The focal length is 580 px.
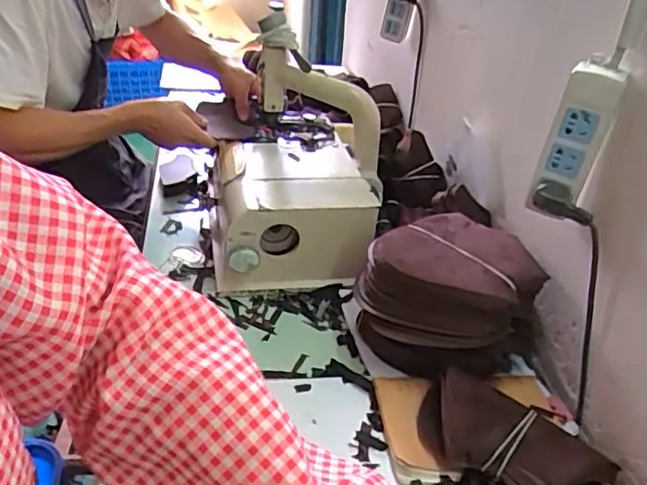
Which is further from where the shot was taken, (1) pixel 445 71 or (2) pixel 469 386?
(1) pixel 445 71

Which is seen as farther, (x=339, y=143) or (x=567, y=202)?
(x=339, y=143)

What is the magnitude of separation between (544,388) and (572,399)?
34mm

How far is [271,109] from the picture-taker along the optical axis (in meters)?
0.981

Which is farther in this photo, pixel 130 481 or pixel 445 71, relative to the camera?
pixel 445 71

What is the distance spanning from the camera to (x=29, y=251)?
0.900ft

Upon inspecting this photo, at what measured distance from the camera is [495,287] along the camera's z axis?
0.689 m

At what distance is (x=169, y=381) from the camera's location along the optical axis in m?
0.304

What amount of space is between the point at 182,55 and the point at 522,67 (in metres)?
0.617

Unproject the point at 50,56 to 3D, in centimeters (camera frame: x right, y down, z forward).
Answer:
(-37.9, -25.9, 77.1)

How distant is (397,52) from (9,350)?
1146 mm

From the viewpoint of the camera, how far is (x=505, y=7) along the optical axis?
86.6 cm

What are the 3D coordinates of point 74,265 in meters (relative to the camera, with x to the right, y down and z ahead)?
(-0.126, 0.012, 0.282)

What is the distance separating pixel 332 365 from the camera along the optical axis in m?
0.759

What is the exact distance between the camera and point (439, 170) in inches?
41.20

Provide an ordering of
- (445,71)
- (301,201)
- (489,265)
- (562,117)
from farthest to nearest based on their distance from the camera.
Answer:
(445,71) > (301,201) > (489,265) > (562,117)

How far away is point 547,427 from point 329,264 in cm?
36.9

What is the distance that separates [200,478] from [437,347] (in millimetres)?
430

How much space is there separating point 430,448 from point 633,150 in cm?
38.7

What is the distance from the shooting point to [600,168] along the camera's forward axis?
0.650m

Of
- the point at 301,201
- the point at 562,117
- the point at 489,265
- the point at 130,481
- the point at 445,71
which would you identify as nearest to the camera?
the point at 130,481

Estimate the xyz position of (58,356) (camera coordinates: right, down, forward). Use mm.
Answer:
(-134, 58, 284)

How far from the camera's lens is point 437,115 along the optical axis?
4.316 ft
